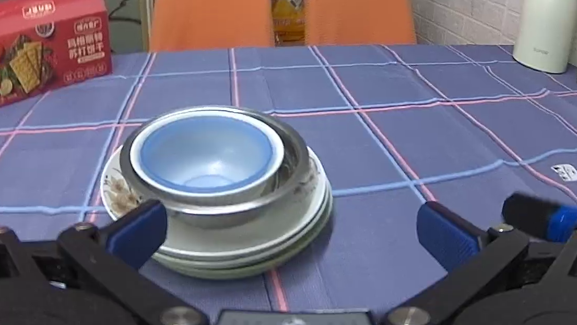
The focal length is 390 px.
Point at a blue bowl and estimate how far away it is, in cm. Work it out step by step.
Position in the image: (199, 154)
Endpoints: (129, 156), (282, 156)
Apparent size = 282 − 129 = 153 px
Actual size ≈ 11.4 cm
Depth = focal length × actual size / apparent size = 390 × 11.4 / 153 = 29.1 cm
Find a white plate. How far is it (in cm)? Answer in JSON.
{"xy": [187, 242], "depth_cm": 24.1}
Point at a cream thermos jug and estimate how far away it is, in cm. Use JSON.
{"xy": [550, 3], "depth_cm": 64.9}
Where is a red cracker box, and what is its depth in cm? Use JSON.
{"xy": [39, 39], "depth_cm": 49.3}
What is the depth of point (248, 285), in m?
0.25
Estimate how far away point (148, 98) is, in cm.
51.9
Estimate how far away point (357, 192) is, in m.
0.35
